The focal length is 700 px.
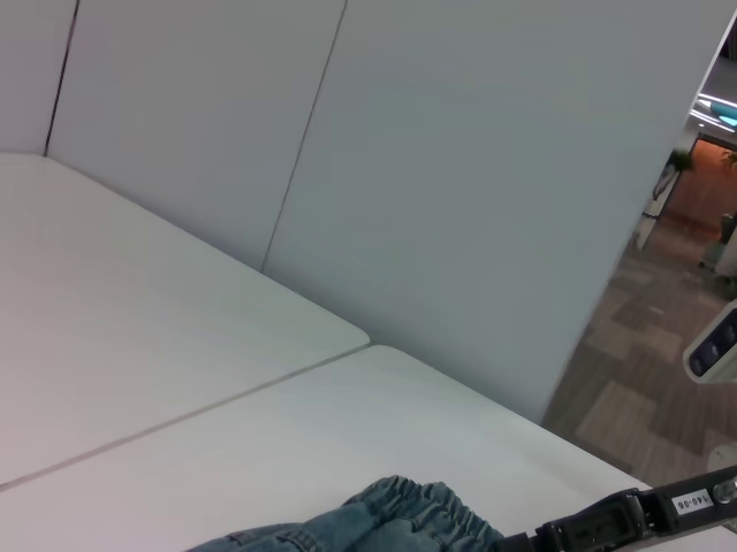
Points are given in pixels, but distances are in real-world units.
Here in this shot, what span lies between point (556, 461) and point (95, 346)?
42.7 cm

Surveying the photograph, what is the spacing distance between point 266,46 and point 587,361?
9.734ft

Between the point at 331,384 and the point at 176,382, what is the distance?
5.89 inches

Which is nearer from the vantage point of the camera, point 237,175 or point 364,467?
point 364,467

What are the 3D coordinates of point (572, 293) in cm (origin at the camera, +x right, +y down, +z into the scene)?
(21.9, 1.4, 72.9)

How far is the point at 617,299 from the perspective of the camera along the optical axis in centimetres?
492.8

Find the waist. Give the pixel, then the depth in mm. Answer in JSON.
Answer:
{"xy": [404, 511], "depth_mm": 388}

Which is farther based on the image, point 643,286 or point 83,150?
point 643,286

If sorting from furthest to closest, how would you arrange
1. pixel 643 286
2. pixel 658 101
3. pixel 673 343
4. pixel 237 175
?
pixel 643 286, pixel 673 343, pixel 237 175, pixel 658 101

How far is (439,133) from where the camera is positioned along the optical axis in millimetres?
770

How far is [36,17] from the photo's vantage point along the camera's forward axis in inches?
36.21

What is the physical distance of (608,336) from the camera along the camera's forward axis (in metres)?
3.998

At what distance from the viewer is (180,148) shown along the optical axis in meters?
0.925

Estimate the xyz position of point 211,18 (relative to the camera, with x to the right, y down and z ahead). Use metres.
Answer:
(-0.186, -0.326, 0.879)

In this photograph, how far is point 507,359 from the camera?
0.767m

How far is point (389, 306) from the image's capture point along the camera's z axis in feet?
2.694

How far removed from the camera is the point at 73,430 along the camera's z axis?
46.0 cm

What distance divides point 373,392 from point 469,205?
23.8cm
